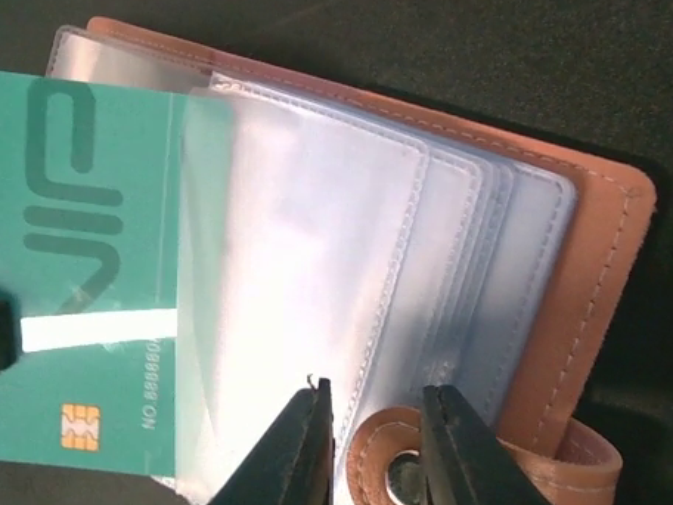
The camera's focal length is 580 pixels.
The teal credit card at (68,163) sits 78 millimeters from the gripper's fingertips.
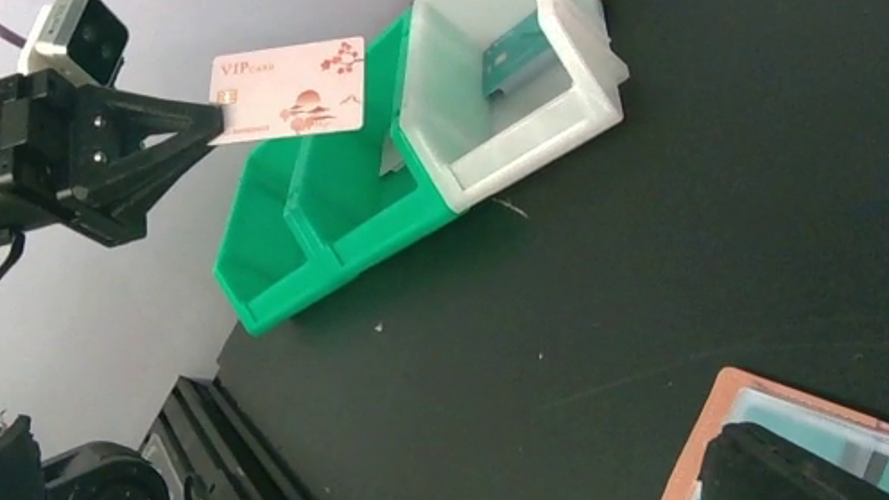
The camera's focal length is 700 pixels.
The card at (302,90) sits 283 millimeters from the gripper's fingertips.
